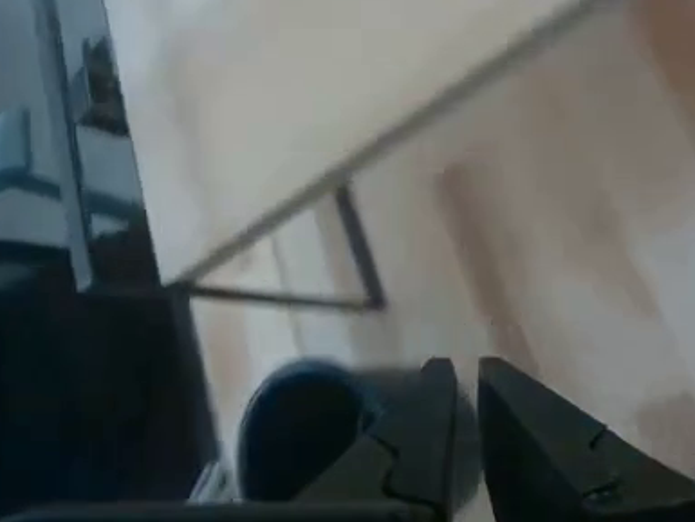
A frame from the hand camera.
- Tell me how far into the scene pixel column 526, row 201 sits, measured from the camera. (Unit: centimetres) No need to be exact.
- 30 centimetres
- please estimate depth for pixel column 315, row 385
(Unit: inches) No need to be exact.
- 12 inches
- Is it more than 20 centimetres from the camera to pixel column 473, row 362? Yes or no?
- yes
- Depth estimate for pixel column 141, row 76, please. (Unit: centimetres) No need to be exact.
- 27 centimetres
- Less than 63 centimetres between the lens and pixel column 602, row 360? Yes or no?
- yes
